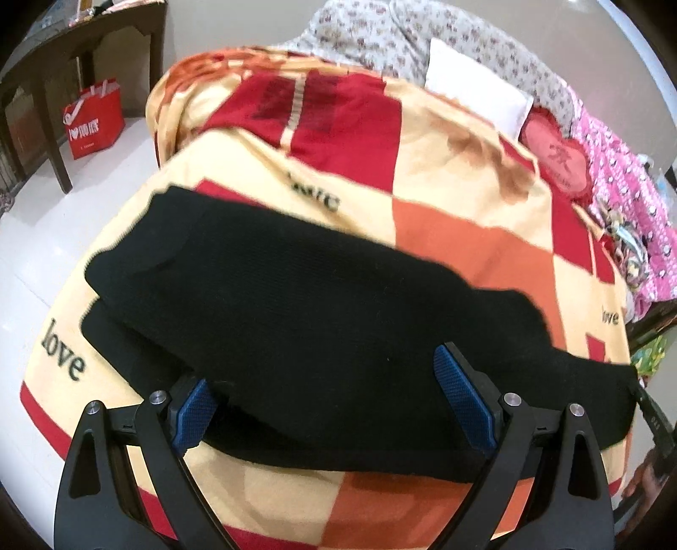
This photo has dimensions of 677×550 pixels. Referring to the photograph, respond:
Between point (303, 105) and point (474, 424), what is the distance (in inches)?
13.22

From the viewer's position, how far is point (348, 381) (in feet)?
0.35

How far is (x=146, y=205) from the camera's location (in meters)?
0.17

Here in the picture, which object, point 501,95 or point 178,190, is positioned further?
point 501,95

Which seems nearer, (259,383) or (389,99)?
(259,383)

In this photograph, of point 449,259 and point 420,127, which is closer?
point 449,259

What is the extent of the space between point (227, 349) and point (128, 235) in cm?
10.4

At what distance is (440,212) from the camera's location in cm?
25.4

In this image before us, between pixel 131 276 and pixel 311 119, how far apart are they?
26.0cm

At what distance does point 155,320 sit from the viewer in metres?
0.10

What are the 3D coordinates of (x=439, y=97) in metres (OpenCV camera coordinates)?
(0.193, -0.331, 0.371)

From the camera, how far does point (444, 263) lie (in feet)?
0.71

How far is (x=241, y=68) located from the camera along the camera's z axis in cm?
33.7

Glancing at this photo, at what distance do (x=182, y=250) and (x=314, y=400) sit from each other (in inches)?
4.05

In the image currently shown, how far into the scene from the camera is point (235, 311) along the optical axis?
0.11 m

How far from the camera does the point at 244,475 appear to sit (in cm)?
10.3

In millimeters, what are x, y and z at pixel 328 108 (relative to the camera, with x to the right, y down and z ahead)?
(-8, -202, 266)

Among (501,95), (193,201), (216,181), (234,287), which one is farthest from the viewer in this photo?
(501,95)

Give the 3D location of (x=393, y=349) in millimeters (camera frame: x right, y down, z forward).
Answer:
(27, 34, 118)

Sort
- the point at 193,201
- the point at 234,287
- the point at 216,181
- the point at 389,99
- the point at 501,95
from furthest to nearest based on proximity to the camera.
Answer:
1. the point at 501,95
2. the point at 389,99
3. the point at 216,181
4. the point at 193,201
5. the point at 234,287

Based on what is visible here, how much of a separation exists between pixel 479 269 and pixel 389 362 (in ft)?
0.53

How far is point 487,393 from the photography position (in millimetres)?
70

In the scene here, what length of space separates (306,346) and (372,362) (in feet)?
0.10
